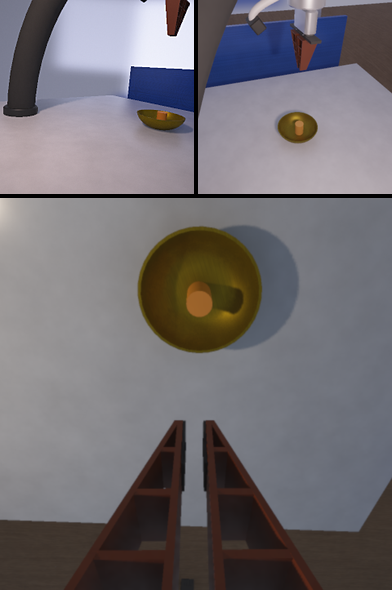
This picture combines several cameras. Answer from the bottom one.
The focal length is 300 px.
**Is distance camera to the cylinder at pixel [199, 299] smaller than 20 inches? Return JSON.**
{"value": true}

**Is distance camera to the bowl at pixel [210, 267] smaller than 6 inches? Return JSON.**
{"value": false}

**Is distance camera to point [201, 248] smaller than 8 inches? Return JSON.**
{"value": false}

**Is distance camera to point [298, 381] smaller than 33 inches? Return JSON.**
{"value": true}

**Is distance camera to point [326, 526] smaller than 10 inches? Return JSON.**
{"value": false}

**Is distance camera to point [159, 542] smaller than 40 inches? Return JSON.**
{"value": false}

